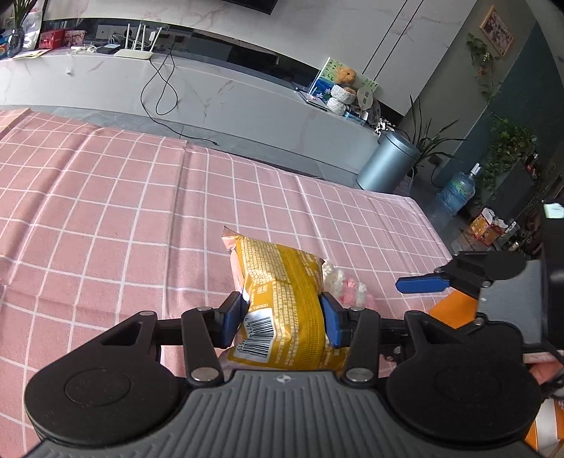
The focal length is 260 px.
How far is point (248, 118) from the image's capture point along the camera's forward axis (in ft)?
4.216

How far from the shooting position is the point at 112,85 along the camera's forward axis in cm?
94.6

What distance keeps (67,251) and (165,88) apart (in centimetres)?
119.7

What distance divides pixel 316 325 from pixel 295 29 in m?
1.578

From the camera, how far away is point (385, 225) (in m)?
0.467

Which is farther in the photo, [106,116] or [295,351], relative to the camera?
[106,116]

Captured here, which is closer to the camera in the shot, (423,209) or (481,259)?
(481,259)

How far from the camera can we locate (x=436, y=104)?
160.4 centimetres

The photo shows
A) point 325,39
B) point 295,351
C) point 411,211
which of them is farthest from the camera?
point 325,39

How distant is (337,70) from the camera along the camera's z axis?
1332mm

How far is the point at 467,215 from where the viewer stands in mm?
2315

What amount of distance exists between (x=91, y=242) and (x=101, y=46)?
1.449 m

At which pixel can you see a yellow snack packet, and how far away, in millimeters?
(282,292), 131 millimeters

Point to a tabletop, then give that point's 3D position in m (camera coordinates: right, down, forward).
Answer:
(106, 218), at (-0.183, -0.017, 0.229)

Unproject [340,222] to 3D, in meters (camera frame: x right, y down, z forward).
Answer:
(0.090, -0.020, 0.404)

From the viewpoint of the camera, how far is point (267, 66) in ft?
4.293

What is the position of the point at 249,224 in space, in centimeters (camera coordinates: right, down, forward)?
(-4.0, -1.3, 31.5)

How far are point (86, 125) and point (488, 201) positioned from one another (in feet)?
9.901

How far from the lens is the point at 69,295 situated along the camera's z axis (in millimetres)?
162

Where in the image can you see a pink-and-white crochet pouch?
(348, 285)
